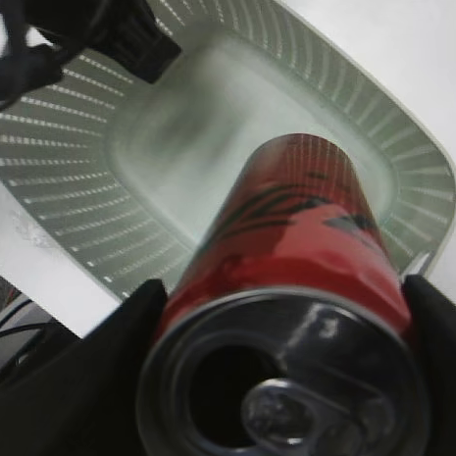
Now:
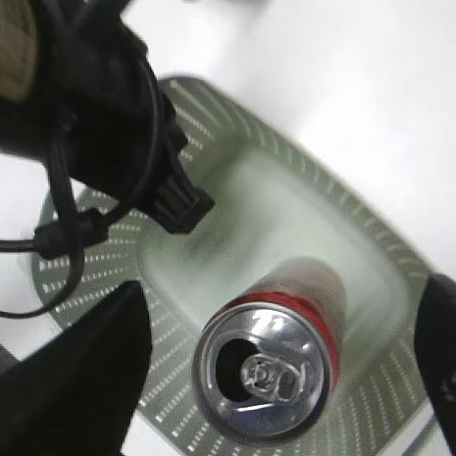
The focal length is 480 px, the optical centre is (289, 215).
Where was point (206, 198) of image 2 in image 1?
[172, 41]
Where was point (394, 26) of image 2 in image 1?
out of view
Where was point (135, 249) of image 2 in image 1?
[103, 144]
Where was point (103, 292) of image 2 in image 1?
[66, 179]
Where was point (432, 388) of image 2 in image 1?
on the gripper
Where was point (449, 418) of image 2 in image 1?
on the gripper
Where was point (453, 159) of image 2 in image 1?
[439, 42]
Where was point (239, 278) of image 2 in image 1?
[214, 172]
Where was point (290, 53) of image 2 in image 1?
out of view
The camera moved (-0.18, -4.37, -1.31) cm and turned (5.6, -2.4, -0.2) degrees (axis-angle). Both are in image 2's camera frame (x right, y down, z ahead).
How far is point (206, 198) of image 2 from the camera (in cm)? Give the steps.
Match in image 1: (172, 41)
Lens distortion: small
Corrected for the turn = (172, 41) rotated by (-5.6, 2.4, 0.2) degrees = (197, 93)
Parallax in y = 93 - 198 = -105 px
Pixels from centre = 93 - 215 = -122 px
Depth = (focal length * move down - pixels from centre * move ahead) / parallax = (480 * (-4.37) - (-122) * (-1.31)) / (-105) = (-2097.6 - 159.82) / (-105) = -2257.42 / (-105) = 21.5 cm
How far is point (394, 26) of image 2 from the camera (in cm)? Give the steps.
Match in image 1: out of view, so can't triangulate
Depth ≈ 34.5 cm
